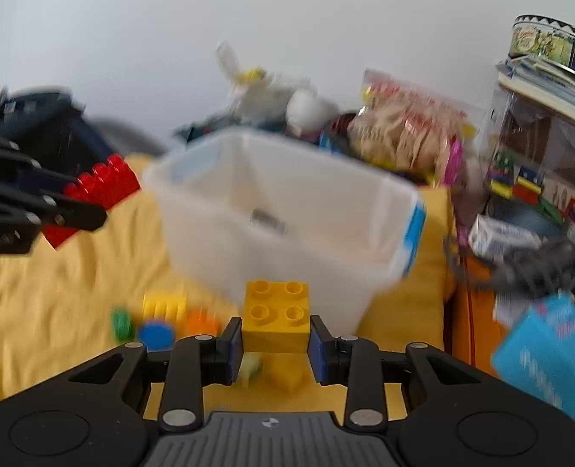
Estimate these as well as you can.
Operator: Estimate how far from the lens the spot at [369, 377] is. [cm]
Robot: approximately 7.2 centimeters
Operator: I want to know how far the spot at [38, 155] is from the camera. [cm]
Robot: approximately 80.0 centimeters
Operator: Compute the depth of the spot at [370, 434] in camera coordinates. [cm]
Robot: approximately 5.2 centimeters
